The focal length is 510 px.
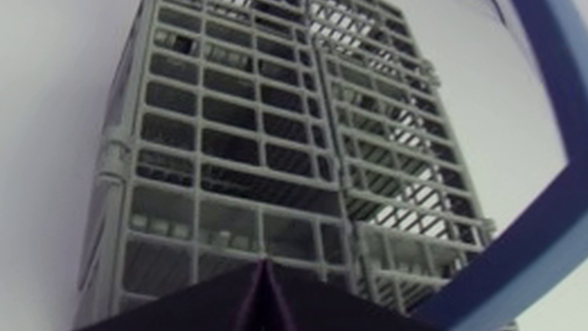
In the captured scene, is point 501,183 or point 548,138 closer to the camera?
point 501,183

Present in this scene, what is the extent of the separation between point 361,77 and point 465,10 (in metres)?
0.60

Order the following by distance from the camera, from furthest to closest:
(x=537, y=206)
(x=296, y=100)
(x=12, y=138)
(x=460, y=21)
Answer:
(x=460, y=21)
(x=12, y=138)
(x=296, y=100)
(x=537, y=206)

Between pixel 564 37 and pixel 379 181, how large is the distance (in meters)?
0.11

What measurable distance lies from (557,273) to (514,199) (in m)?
0.42

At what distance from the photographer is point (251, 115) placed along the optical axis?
0.18m

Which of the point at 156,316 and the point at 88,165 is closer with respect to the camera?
the point at 156,316

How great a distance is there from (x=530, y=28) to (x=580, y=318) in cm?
41.6

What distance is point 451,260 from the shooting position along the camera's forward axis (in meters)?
0.18

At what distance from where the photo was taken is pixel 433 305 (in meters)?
0.11

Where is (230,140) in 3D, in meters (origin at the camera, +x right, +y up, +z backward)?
(-0.021, 0.008, -0.168)

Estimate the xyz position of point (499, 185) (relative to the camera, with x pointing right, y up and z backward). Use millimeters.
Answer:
(199, -21, -469)

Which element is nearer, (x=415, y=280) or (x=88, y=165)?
(x=415, y=280)

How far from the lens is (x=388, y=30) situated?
264mm

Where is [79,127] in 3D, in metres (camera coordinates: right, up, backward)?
(-0.125, 0.022, -0.281)

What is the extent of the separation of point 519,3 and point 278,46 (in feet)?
0.39

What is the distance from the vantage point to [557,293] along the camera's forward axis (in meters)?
0.41

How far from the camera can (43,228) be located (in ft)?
0.77

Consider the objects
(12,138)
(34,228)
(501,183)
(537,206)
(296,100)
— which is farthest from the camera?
(501,183)

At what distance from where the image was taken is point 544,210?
0.285ft

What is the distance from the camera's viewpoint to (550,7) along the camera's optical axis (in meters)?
0.09

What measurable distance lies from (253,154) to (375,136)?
0.06 metres

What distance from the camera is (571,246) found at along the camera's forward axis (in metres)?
0.08
